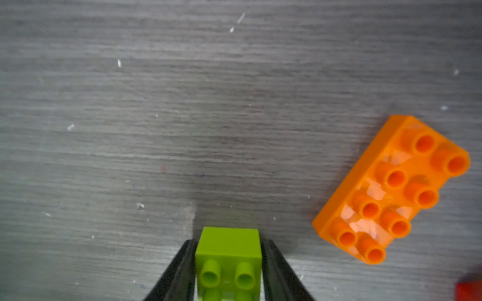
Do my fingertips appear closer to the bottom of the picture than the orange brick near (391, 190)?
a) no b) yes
b) yes
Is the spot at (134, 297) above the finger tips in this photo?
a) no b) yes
a) no
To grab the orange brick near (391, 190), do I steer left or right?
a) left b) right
b) right
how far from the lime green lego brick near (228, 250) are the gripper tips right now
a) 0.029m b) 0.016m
b) 0.016m
